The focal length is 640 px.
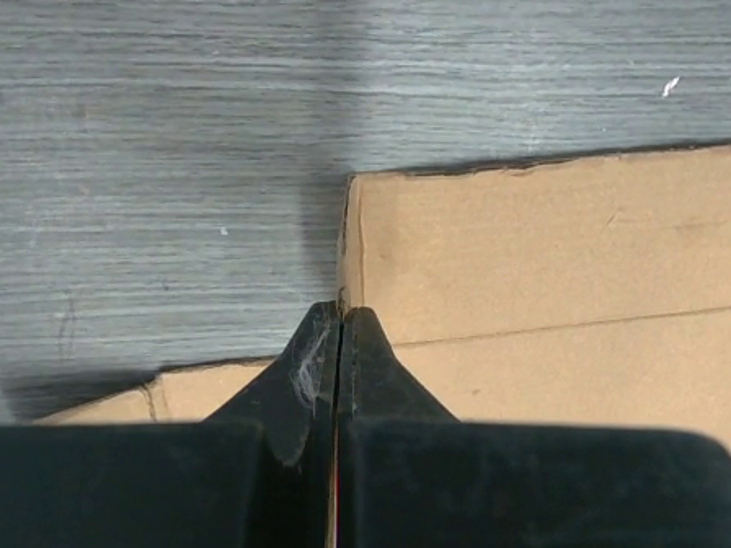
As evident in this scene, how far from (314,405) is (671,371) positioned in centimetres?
18.3

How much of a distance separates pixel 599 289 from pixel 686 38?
0.078 metres

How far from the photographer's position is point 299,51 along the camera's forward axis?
6.21 inches

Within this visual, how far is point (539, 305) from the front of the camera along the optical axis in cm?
20.7

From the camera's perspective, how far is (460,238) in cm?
19.1

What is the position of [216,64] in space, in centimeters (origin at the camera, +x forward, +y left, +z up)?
(15.6, 3.8, 5.3)

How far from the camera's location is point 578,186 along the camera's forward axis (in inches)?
7.40

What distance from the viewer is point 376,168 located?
17.7cm

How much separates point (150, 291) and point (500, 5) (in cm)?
12.4

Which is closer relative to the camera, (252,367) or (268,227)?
(268,227)

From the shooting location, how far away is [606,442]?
0.035m

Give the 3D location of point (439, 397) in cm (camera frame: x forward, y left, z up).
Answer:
(22.1, -2.5, -4.2)

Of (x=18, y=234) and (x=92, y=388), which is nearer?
(x=18, y=234)

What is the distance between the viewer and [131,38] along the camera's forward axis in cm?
15.0

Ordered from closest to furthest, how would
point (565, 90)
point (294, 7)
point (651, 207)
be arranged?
point (294, 7) → point (565, 90) → point (651, 207)

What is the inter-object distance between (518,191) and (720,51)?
0.217 ft

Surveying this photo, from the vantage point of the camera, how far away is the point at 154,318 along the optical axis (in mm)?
190

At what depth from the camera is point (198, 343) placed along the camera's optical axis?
197 mm

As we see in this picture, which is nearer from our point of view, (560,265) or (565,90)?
(565,90)

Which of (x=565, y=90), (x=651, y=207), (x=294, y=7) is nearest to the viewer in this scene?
(x=294, y=7)

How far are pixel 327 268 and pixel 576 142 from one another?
81 millimetres

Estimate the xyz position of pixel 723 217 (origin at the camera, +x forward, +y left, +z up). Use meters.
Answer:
(0.201, -0.111, 0.018)

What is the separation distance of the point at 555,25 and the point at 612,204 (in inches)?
2.27
